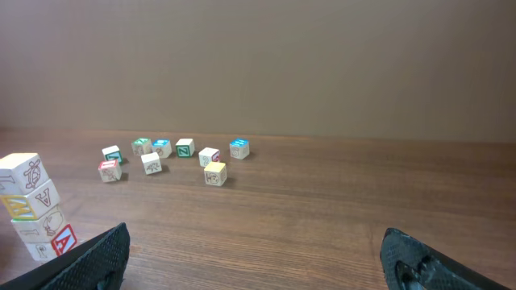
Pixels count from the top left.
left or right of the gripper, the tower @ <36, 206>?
left
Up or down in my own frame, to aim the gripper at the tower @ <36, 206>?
down
